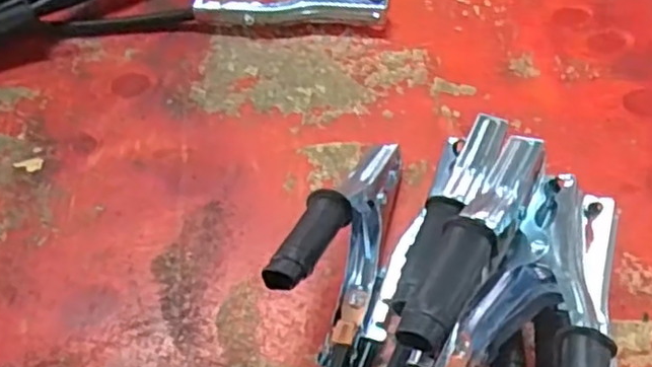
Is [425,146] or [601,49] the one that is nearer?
[425,146]

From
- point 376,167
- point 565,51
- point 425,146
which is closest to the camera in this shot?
point 376,167

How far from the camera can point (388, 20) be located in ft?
1.64

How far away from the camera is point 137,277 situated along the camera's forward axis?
38.2 centimetres

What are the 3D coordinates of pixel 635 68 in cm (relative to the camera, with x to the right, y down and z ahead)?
(22.0, -8.2, 46.8)

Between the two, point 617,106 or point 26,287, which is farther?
point 617,106

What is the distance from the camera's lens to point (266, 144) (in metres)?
0.44

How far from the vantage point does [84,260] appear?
1.275ft

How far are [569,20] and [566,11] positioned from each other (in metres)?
0.01

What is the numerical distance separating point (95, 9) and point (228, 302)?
26.6 centimetres

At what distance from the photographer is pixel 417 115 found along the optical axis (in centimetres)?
44.7

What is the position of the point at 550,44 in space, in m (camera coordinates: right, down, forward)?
(0.162, -0.101, 0.480)

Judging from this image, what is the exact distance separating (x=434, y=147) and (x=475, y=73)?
73 millimetres

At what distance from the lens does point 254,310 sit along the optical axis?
371mm

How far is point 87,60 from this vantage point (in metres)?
0.48

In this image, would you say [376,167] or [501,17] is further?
[501,17]

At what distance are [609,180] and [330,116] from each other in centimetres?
18.2

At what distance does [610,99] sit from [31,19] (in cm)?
40.5

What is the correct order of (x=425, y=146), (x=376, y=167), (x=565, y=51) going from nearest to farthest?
(x=376, y=167), (x=425, y=146), (x=565, y=51)

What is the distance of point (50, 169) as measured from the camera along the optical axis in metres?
0.43

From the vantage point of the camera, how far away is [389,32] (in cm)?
49.2

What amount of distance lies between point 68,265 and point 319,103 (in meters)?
0.18

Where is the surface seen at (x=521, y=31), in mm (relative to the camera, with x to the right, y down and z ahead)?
(144, -112, 488)
